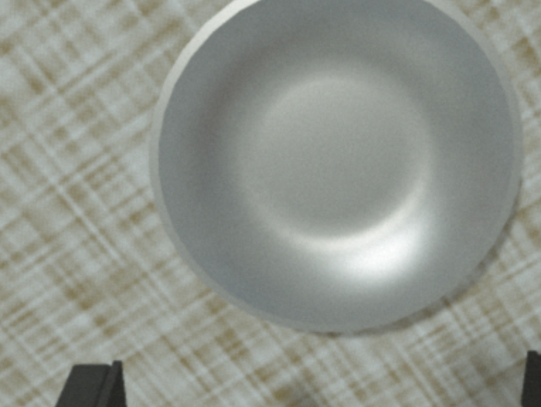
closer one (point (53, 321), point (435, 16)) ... point (435, 16)
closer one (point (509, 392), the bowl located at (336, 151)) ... the bowl located at (336, 151)
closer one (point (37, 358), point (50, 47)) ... point (50, 47)
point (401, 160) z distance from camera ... 234 mm
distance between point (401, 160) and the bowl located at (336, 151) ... 23 mm
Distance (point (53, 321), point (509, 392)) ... 178 mm
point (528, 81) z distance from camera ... 229 mm
